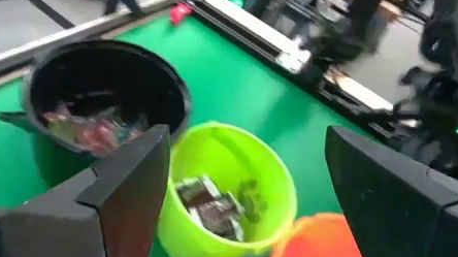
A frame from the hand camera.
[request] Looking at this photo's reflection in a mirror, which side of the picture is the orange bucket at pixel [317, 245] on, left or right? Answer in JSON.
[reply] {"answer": "left"}
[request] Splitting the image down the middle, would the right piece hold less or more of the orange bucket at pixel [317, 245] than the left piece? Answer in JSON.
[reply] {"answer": "more"}
